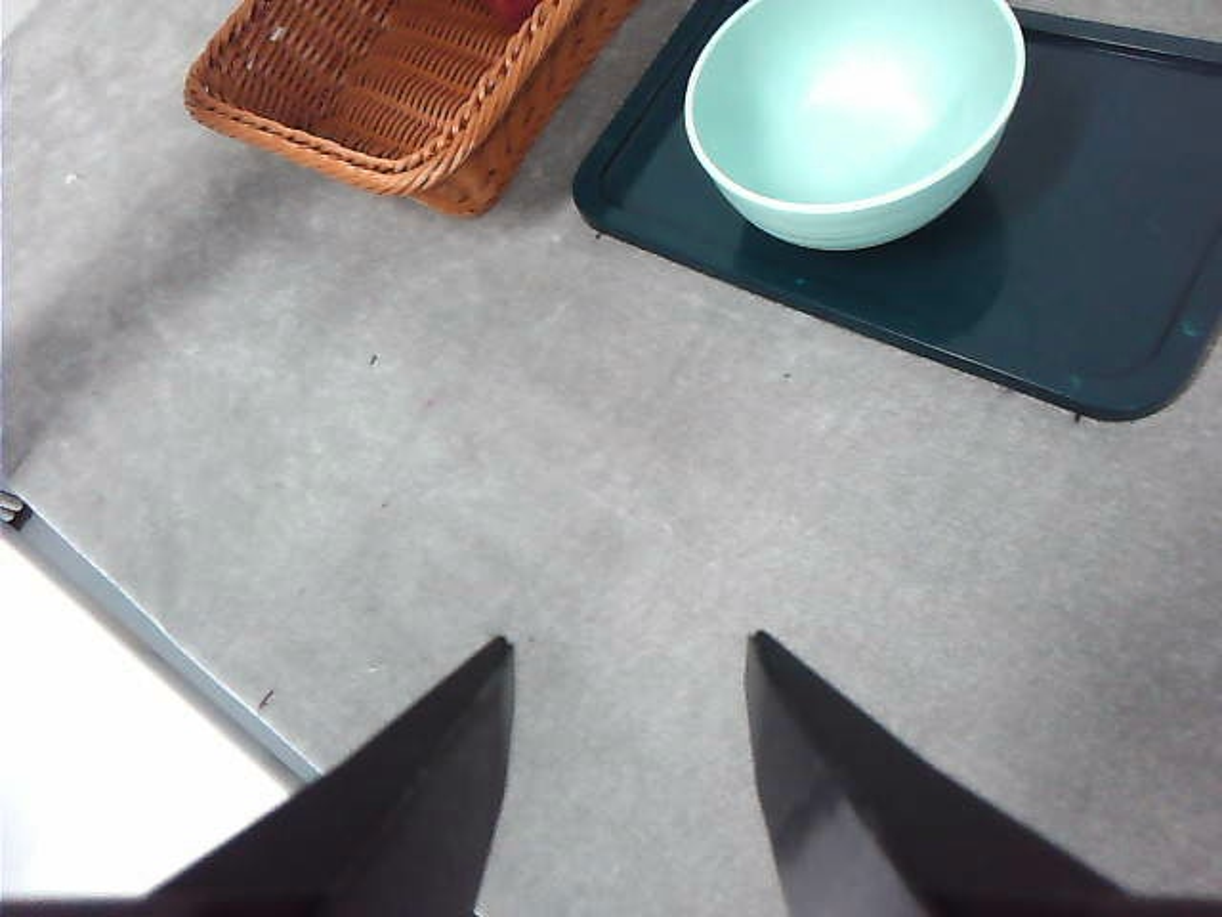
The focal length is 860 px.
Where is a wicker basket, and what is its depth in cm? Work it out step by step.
Location: (417, 100)
Edges: (188, 107), (554, 107)
Apparent size = 554 − 188 = 366 px
Real size ≈ 18.6 cm
Distance from the camera = focal length × real size / apparent size = 860 × 18.6 / 366 = 43.7 cm
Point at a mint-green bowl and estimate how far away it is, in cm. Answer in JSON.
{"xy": [842, 119], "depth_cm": 37.1}
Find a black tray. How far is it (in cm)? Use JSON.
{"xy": [1066, 285], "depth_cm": 32.1}
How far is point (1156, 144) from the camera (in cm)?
33.3
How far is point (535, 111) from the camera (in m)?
0.420
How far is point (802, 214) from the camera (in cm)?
30.4
